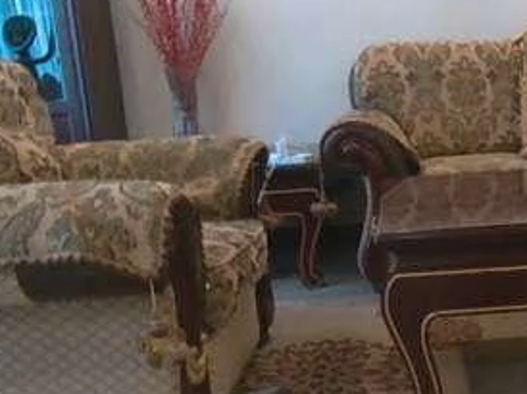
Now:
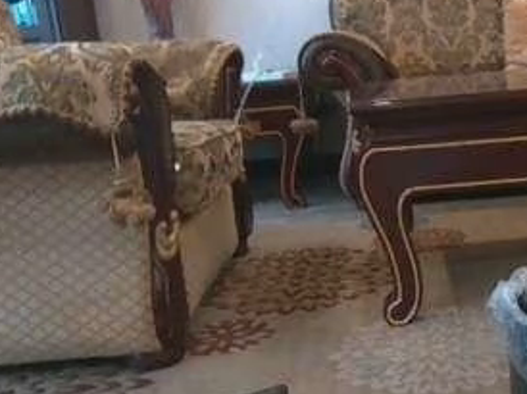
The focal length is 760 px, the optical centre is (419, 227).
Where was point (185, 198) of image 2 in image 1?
[214, 316]
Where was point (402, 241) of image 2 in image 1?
[425, 360]
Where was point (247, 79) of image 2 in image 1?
[269, 163]
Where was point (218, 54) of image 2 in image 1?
[245, 154]
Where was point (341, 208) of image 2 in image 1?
[358, 289]
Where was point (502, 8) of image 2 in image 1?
[519, 89]
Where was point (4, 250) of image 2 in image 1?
[40, 375]
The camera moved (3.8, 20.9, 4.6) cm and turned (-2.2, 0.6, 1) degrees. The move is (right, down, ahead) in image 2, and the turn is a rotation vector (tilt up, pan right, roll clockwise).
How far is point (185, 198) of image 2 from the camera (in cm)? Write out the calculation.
Match in image 1: (214, 316)
Lens distortion: small
Corrected for the turn = (214, 316) rotated by (2.2, -0.6, -1) degrees = (208, 290)
Disparity in y = 290 - 198 = 92 px
Pixels from centre = 290 - 227 = 63 px
Depth = (focal length * move down - pixels from centre * move ahead) / disparity = (760 * 20.9 - 63 * 4.6) / 92 = (15884 - 289.8) / 92 = 15594.2 / 92 = 169.5 cm
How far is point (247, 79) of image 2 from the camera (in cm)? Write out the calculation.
Match in image 1: (269, 163)
Lens distortion: small
Corrected for the turn = (269, 163) rotated by (2.2, -0.6, -1) degrees = (259, 136)
Disparity in y = 136 - 79 = 57 px
Pixels from centre = 136 - 227 = -91 px
Depth = (focal length * move down - pixels from centre * move ahead) / disparity = (760 * 20.9 - (-91) * 4.6) / 57 = (15884 - (-418.6)) / 57 = 16302.6 / 57 = 286.0 cm
